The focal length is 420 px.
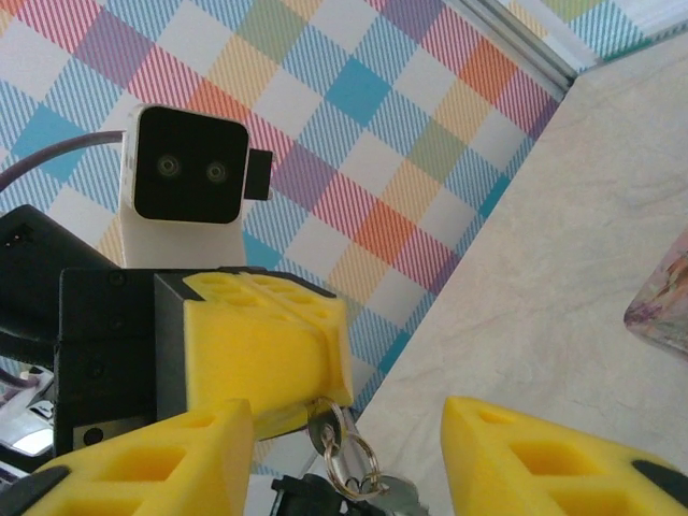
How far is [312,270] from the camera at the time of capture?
74.3cm

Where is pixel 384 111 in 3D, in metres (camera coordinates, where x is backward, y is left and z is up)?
(-0.736, -0.079, 0.259)

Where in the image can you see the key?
[321, 415]

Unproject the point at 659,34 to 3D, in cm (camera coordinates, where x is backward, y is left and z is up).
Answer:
(-59.7, -45.6, 32.0)

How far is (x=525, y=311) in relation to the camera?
505 millimetres

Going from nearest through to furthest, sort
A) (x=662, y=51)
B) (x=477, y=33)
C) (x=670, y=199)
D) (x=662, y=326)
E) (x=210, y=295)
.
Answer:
(x=210, y=295)
(x=662, y=326)
(x=670, y=199)
(x=662, y=51)
(x=477, y=33)

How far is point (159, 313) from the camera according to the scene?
133 mm

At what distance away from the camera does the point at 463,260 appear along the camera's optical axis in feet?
2.307

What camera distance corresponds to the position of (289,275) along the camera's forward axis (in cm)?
16.1

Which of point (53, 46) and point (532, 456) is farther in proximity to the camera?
point (53, 46)

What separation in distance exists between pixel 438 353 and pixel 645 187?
329 millimetres

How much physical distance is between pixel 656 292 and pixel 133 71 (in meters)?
0.724

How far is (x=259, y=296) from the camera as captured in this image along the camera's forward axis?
124mm

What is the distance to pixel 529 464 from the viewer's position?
71 mm

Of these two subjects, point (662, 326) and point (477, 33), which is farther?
point (477, 33)

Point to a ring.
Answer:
(350,464)

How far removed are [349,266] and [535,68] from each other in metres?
0.499

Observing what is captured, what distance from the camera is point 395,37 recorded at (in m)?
0.724

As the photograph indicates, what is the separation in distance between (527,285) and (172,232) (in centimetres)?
46.5
